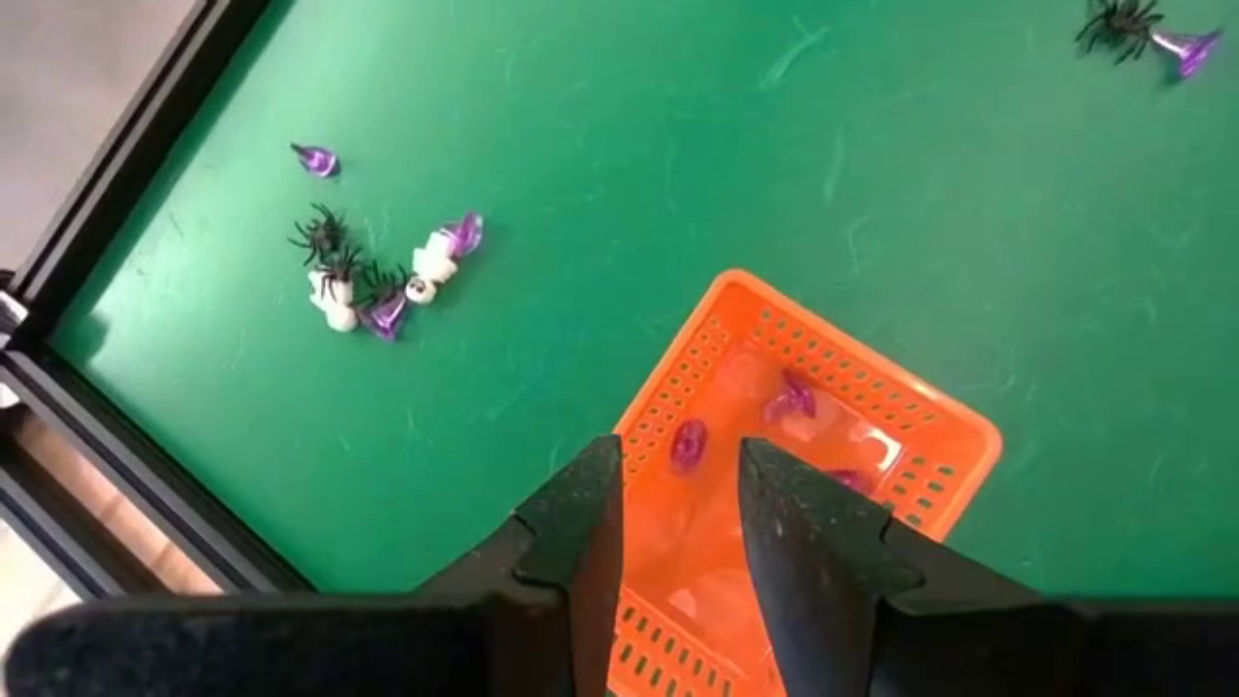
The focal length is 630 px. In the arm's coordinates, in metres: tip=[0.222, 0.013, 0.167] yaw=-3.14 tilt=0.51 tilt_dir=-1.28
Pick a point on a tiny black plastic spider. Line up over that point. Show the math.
Tiny black plastic spider: pixel (320, 241)
Spot straight below the gripper: (711, 449)
Offset right in the image ≈ -0.203 m
Offset up in the image ≈ 0.108 m
Image right, in the arm's axes = (cos(yaw), sin(yaw)) = (cos(-3.14), sin(-3.14)) = (-1.000, -0.002)
Image up, in the arm's axes = (-sin(yaw), cos(yaw)) = (0.002, -1.000)
Move = offset right × image right + offset up × image up = -0.203 × (-1.000, -0.002) + 0.108 × (0.002, -1.000) = (0.203, -0.108) m
New position = tip + move = (0.222, 0.013) + (0.203, -0.108) = (0.425, -0.095) m
Distance to move = √(0.203² + (-0.108)²) = 0.230 m
Already lined up (within 0.02 m)? 0.230 ≥ 0.02, so no
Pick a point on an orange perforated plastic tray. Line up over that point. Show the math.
Orange perforated plastic tray: pixel (887, 428)
Spot straight below the gripper: (711, 449)
Offset right in the image ≈ 0.073 m
Offset up in the image ≈ 0.009 m
Image right, in the arm's axes = (cos(yaw), sin(yaw)) = (cos(-3.14), sin(-3.14)) = (-1.000, -0.002)
Image up, in the arm's axes = (-sin(yaw), cos(yaw)) = (0.002, -1.000)
Move = offset right × image right + offset up × image up = 0.073 × (-1.000, -0.002) + 0.009 × (0.002, -1.000) = (-0.073, -0.009) m
New position = tip + move = (0.222, 0.013) + (-0.073, -0.009) = (0.149, 0.004) m
Distance to move = √((-0.073)² + (-0.009)²) = 0.074 m
Already lined up (within 0.02 m)? 0.074 ≥ 0.02, so no
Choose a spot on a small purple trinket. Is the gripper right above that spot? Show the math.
Small purple trinket: pixel (320, 161)
Spot straight below the gripper: (711, 449)
Offset right in the image ≈ -0.205 m
Offset up in the image ≈ 0.151 m
Image right, in the arm's axes = (cos(yaw), sin(yaw)) = (cos(-3.14), sin(-3.14)) = (-1.000, -0.002)
Image up, in the arm's axes = (-sin(yaw), cos(yaw)) = (0.002, -1.000)
Move = offset right × image right + offset up × image up = -0.205 × (-1.000, -0.002) + 0.151 × (0.002, -1.000) = (0.205, -0.151) m
New position = tip + move = (0.222, 0.013) + (0.205, -0.151) = (0.427, -0.138) m
Distance to move = √(0.205² + (-0.151)²) = 0.255 m
Lined up (within 0.02 m)? 0.255 ≥ 0.02, so no
